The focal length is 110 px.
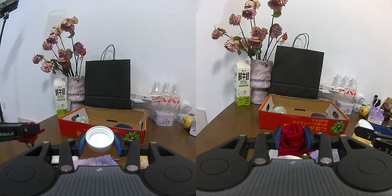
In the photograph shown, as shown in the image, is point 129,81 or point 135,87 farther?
point 135,87

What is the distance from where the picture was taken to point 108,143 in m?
0.118

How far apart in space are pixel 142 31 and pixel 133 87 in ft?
1.229

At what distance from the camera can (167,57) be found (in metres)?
0.560

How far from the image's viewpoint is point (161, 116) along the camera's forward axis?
0.499 meters

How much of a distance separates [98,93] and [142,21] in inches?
21.92

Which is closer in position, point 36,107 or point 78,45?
point 78,45

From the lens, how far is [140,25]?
1.892 ft

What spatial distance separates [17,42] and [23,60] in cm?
32.7

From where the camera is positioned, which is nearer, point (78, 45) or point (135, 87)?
point (78, 45)

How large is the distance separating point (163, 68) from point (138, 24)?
325mm

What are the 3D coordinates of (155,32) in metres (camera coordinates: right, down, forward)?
(0.359, -0.428, 0.552)

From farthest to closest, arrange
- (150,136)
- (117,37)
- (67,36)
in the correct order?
1. (67,36)
2. (117,37)
3. (150,136)

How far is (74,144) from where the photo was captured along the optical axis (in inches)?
3.79

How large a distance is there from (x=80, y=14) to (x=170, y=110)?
0.921 m

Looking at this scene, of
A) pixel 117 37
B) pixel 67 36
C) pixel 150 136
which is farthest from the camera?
pixel 67 36

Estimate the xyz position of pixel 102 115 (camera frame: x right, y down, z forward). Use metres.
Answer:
(0.026, 0.095, 0.604)

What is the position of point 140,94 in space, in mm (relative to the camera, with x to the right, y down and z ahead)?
(218, -20, 551)

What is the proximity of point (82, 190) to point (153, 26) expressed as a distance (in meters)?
0.805

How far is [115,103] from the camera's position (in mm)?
589

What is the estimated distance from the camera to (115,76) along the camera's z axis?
0.571 metres

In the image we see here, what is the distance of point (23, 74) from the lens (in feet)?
3.151

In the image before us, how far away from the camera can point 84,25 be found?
692 millimetres
